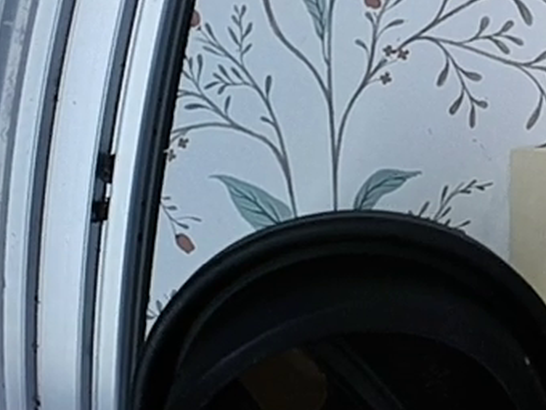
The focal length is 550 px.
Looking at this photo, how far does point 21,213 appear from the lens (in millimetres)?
221

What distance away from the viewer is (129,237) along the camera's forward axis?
21.6 cm

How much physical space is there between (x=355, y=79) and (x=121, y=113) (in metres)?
0.092

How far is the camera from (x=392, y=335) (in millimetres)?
83

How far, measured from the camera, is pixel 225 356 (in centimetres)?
8.2

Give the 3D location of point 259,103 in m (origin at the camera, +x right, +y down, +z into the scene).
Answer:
(-0.005, -0.038, 0.202)

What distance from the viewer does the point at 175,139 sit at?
208 millimetres

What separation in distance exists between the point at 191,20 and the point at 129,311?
11.9 centimetres

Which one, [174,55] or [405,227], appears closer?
[405,227]

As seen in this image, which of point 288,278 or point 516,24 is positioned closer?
point 288,278

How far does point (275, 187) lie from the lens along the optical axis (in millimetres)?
204

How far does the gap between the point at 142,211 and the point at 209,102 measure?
5.1 cm

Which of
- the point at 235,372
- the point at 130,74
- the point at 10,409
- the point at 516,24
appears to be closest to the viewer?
the point at 235,372

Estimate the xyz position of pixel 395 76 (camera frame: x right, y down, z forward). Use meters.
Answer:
(0.045, -0.047, 0.194)

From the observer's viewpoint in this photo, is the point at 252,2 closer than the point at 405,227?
No

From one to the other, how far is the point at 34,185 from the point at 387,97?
149 millimetres

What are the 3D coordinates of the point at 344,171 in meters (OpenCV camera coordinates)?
(0.026, -0.012, 0.200)

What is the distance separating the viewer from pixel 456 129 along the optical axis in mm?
193

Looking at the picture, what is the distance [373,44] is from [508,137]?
62mm

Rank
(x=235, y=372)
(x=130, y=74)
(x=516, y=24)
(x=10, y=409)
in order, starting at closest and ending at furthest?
(x=235, y=372) < (x=516, y=24) < (x=130, y=74) < (x=10, y=409)

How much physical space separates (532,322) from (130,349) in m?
0.177

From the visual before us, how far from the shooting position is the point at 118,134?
8.36 inches

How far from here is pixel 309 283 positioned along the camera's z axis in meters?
0.088
